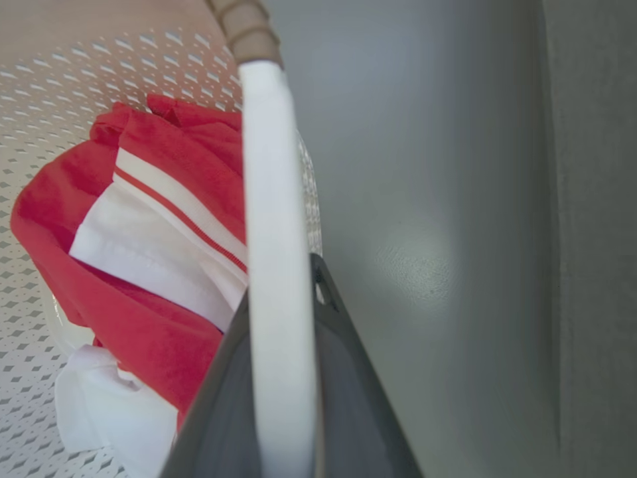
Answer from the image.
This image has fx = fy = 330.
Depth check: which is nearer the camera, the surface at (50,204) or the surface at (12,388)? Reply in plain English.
The surface at (50,204).
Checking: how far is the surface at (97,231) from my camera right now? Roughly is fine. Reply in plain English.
13 cm, roughly.
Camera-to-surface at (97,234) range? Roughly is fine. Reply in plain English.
Estimated at 13 cm.
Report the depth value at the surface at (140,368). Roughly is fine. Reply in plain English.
Depth: 12 cm.
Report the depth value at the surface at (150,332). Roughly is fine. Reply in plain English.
Somewhere near 12 cm.
